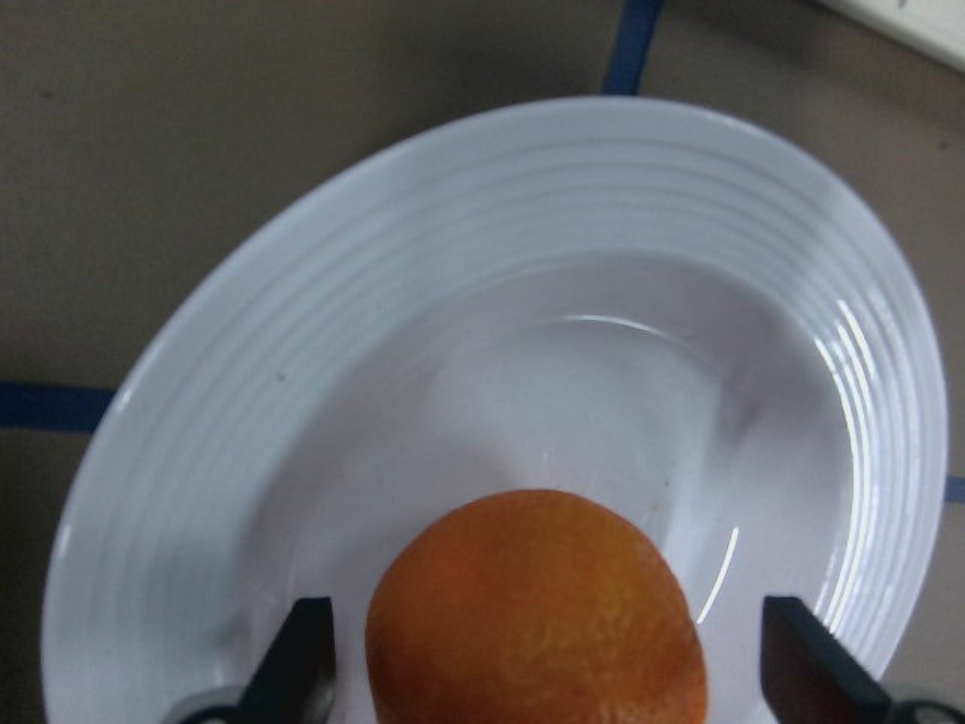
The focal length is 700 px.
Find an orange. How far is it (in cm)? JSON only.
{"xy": [531, 610], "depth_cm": 14.8}
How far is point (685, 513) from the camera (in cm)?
22.2
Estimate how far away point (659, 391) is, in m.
0.21
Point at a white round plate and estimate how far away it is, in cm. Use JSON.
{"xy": [624, 302], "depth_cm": 18.6}
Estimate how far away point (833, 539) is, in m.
0.22
